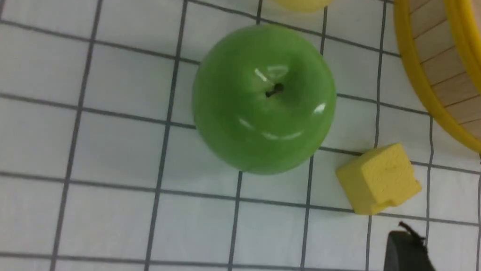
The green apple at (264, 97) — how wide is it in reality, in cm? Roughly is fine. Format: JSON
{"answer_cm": 8}
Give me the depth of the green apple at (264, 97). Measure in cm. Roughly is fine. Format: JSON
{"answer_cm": 21}
